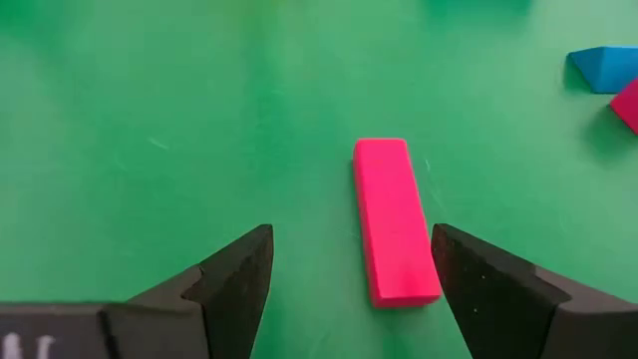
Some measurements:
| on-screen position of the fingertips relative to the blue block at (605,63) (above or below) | Below |
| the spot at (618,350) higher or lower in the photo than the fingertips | Lower |
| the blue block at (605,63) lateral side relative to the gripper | Right |
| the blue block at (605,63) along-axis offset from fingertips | 12.3 cm |
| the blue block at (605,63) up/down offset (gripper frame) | Up 5.5 cm |
